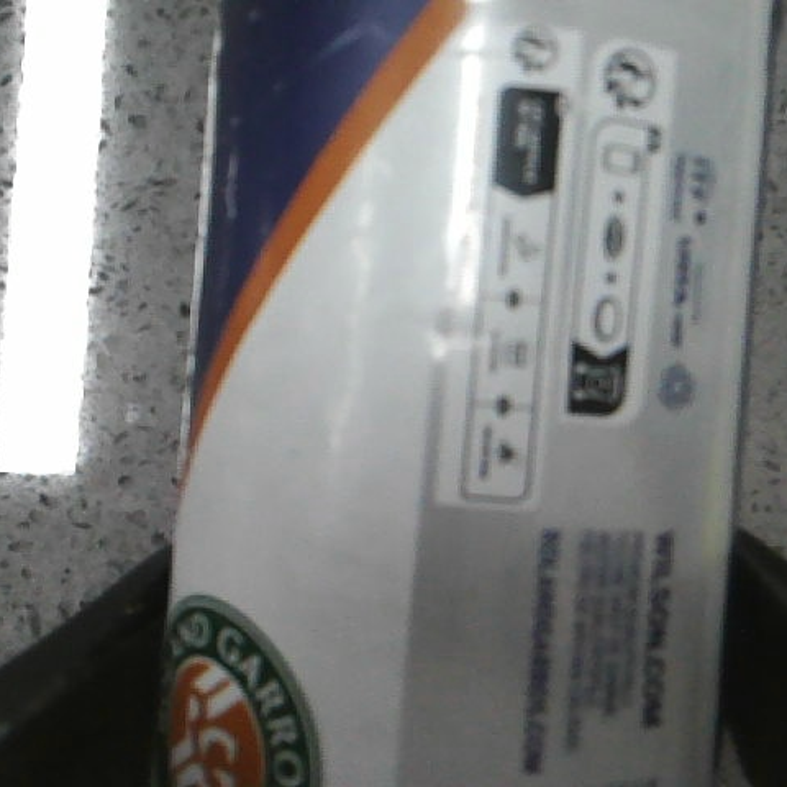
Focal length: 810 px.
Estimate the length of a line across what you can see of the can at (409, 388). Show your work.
True size ≈ 5.8 cm
Endpoints: (194, 371), (738, 414)
Apparent size = √((738 − 194)² + (414 − 371)²) = 546 px
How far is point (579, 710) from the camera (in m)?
0.075
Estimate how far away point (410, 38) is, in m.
0.076
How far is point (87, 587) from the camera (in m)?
0.134
